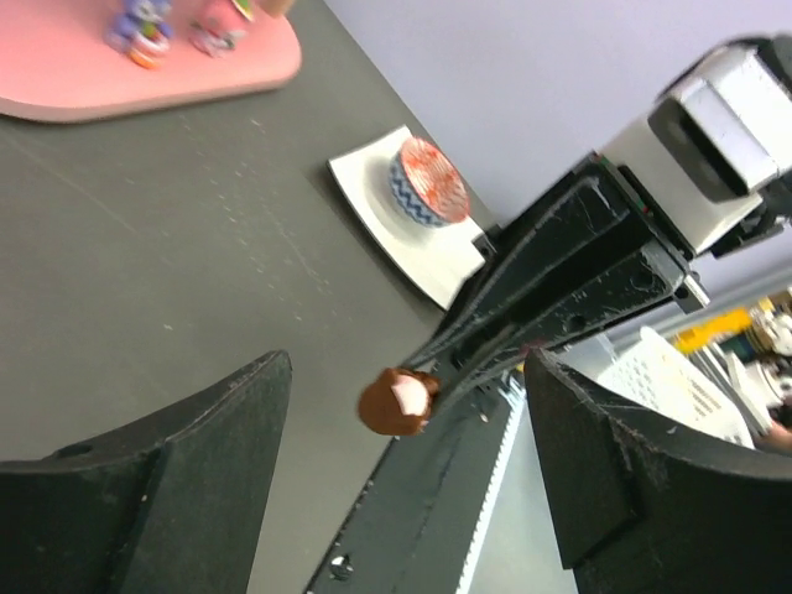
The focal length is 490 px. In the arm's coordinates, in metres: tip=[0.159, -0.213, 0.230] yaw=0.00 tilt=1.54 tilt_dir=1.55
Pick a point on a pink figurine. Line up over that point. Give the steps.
Pink figurine: pixel (220, 24)
Going straight down, the gripper lands at: (163, 504)
Error right in the picture ~ -0.092 m (as if seen from straight overhead; perspective puts the point's pixel right of the landing spot)
Error up in the picture ~ 0.370 m
Picture right, in the arm's axes = (cos(yaw), sin(yaw)) = (cos(0.00), sin(0.00)) = (1.000, 0.000)
Picture up, in the arm's axes = (-sin(yaw), cos(yaw)) = (0.000, 1.000)
Move = error right * picture right + error up * picture up = -0.092 * (1.000, 0.000) + 0.370 * (0.000, 1.000) = (-0.092, 0.370) m
New position = tip + move = (0.159, -0.213) + (-0.092, 0.370) = (0.067, 0.157) m
Distance to move = sqrt((-0.092)**2 + 0.370**2) = 0.381 m
Already lined up (within 0.02 m)? 0.381 >= 0.02, so no
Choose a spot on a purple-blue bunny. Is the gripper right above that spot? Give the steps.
Purple-blue bunny: pixel (130, 19)
Going straight down, the gripper lands at: (163, 504)
Error right in the picture ~ -0.145 m
Error up in the picture ~ 0.309 m
Picture right, in the arm's axes = (cos(yaw), sin(yaw)) = (cos(0.00), sin(0.00)) = (1.000, 0.000)
Picture up, in the arm's axes = (-sin(yaw), cos(yaw)) = (0.000, 1.000)
Move = error right * picture right + error up * picture up = -0.145 * (1.000, 0.000) + 0.309 * (0.000, 1.000) = (-0.145, 0.309) m
New position = tip + move = (0.159, -0.213) + (-0.145, 0.309) = (0.014, 0.096) m
Distance to move = sqrt((-0.145)**2 + 0.309**2) = 0.341 m
Lined up (within 0.02 m)? 0.341 >= 0.02, so no
